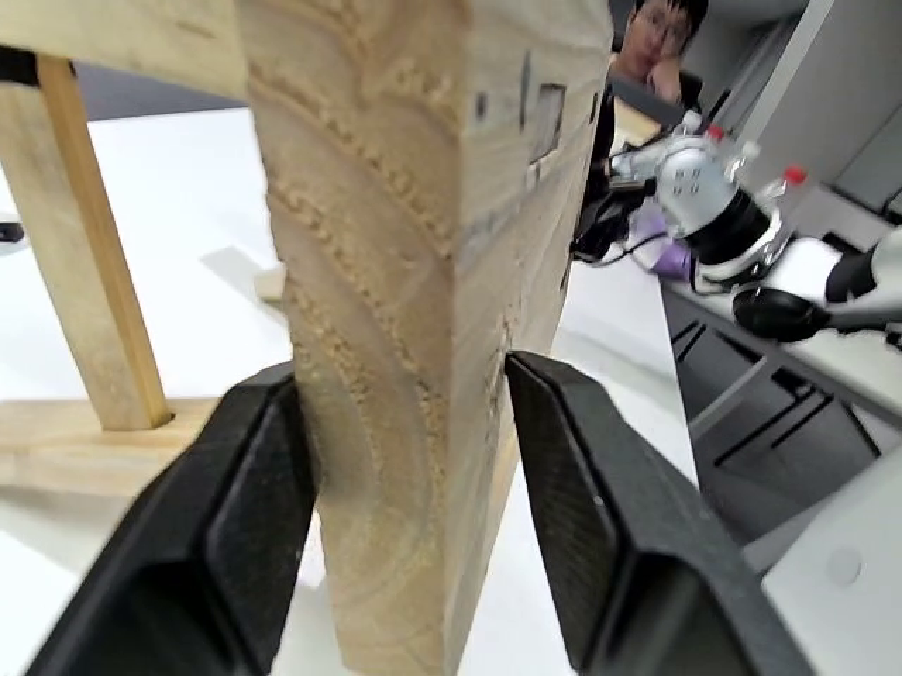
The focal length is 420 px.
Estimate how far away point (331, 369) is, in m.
0.07
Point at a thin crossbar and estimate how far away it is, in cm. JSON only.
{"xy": [90, 252], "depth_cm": 15.1}
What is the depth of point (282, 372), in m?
0.08
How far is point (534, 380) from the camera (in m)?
0.08
